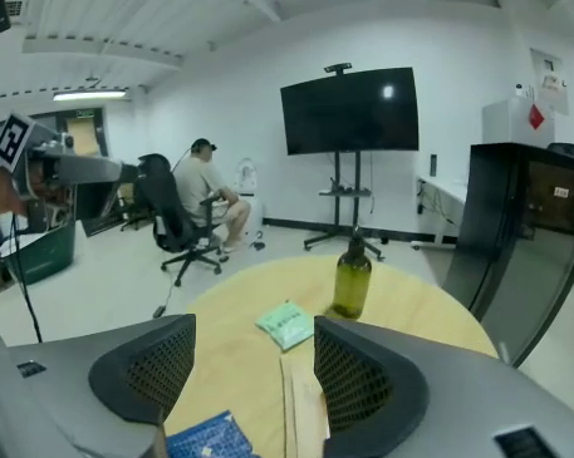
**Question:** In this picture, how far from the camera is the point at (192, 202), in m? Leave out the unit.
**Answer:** 1.81

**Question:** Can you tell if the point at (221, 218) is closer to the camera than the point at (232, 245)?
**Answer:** yes

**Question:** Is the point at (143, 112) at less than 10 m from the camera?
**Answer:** yes

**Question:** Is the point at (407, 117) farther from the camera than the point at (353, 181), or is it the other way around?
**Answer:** point at (353, 181)

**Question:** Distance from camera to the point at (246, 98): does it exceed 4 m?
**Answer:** no

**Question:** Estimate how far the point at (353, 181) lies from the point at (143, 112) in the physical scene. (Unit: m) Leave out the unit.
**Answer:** 5.86

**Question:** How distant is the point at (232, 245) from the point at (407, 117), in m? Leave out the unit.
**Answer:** 2.96

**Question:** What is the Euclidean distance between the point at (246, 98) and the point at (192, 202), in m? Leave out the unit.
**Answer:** 2.46

